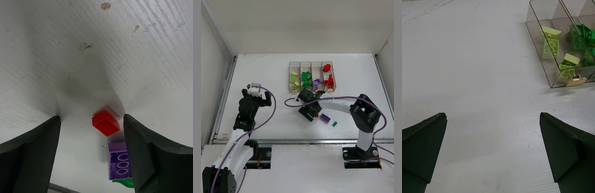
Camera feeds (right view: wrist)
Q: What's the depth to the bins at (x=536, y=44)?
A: 39.2 cm
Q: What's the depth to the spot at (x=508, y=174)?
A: 26.2 cm
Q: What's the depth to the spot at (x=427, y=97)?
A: 32.8 cm
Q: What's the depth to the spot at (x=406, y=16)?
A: 44.9 cm
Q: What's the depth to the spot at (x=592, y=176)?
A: 6.7 cm
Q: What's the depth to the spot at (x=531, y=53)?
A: 38.9 cm
